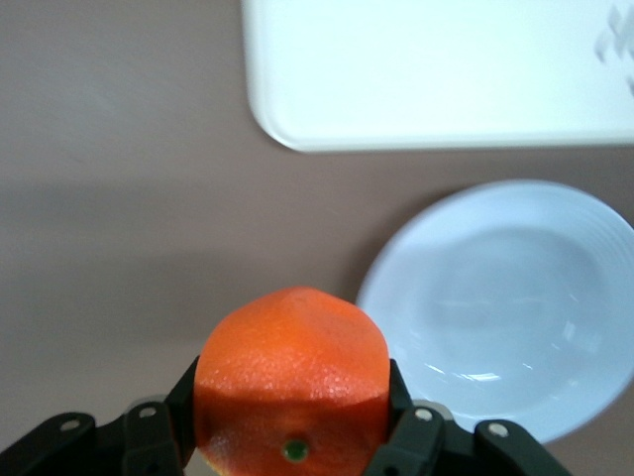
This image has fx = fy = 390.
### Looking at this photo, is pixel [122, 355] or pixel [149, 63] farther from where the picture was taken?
My answer is pixel [122, 355].

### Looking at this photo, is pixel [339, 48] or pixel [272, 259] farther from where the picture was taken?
My answer is pixel [272, 259].

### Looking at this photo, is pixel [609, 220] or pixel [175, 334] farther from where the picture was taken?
My answer is pixel [175, 334].

